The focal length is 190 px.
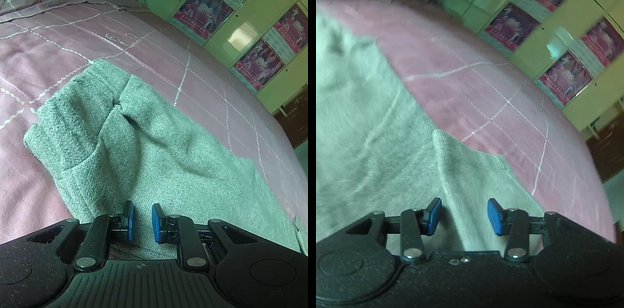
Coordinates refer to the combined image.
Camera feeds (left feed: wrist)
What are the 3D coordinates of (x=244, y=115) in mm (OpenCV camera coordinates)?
(284, -124, 544)

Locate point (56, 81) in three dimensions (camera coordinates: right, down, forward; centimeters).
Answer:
(-10.9, -8.4, 18.6)

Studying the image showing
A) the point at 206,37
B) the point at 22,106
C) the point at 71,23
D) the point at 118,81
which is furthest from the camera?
the point at 206,37

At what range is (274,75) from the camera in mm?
1580

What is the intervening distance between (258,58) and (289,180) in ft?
5.07

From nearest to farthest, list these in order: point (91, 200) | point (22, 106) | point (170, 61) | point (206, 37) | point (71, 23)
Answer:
point (91, 200) < point (22, 106) < point (71, 23) < point (170, 61) < point (206, 37)

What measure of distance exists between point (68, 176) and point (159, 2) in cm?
184.4

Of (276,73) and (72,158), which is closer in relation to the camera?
(72,158)

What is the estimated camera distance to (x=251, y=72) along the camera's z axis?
5.347 ft

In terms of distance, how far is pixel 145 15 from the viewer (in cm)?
71.5

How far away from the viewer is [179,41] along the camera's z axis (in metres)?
0.67

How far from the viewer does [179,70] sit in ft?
1.43

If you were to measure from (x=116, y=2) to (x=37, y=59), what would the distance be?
1.989 feet

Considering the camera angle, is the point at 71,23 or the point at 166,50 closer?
the point at 71,23

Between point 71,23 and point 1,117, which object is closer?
point 1,117

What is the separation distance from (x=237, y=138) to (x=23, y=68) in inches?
16.51

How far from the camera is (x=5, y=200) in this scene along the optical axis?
0.10 meters

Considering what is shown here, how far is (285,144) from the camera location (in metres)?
0.86

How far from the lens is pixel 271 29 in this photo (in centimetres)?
126.6

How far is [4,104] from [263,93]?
7.153 ft

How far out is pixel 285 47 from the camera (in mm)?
1333

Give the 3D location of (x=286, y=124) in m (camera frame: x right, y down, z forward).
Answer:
(1.989, -0.461, 2.329)

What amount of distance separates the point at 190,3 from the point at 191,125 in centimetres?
171.1
